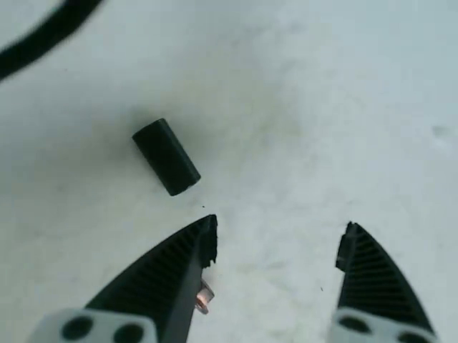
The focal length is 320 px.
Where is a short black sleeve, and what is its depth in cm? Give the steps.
Pixel: (166, 158)
Opposite edges: (147, 126), (187, 188)
Span in the image = √((187 - 147)² + (188 - 126)²) = 74 px
True span ≈ 3.5 cm
Distance from the camera = focal length · true span / span in the image = 320 · 3.5 / 74 = 15.1 cm
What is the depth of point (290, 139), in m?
0.189
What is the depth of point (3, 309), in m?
0.138
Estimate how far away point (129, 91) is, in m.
0.157
